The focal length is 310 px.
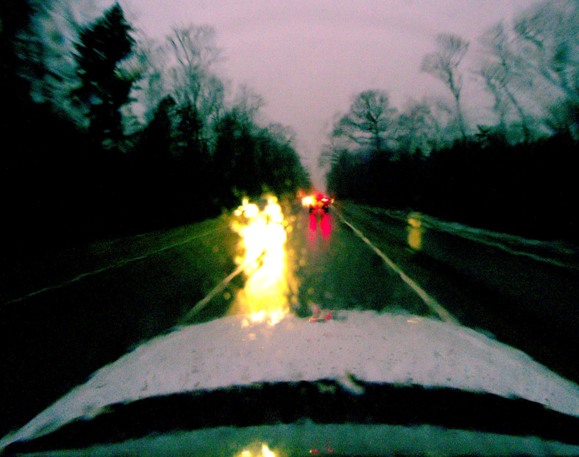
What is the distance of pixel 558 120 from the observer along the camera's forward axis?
15.9 meters

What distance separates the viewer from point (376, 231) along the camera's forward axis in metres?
12.6

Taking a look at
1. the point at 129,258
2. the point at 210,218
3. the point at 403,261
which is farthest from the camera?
the point at 210,218

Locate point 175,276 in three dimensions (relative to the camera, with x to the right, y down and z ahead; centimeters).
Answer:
(-221, 91, 643)

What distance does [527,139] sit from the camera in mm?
38642

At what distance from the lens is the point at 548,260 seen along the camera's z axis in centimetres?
702

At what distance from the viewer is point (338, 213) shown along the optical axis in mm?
25097

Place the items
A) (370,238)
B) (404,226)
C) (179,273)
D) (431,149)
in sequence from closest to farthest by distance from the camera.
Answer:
(179,273) → (404,226) → (370,238) → (431,149)

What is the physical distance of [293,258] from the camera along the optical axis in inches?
307

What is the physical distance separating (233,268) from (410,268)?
3784mm

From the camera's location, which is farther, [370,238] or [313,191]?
[313,191]

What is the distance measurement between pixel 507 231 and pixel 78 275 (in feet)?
50.0

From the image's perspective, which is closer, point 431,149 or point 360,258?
point 360,258

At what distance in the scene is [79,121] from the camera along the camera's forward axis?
15.0m

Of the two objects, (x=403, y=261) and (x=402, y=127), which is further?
(x=402, y=127)

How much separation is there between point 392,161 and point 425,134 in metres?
21.1

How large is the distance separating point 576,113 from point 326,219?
1773 centimetres

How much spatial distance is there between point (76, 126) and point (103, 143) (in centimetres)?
151

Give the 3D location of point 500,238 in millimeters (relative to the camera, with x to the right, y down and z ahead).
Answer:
(7862, 394, 10961)

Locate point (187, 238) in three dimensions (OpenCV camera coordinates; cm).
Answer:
(-379, 35, 1209)

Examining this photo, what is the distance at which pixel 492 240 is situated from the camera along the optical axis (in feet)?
33.0

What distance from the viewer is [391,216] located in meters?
8.54

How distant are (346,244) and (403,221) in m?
1.91
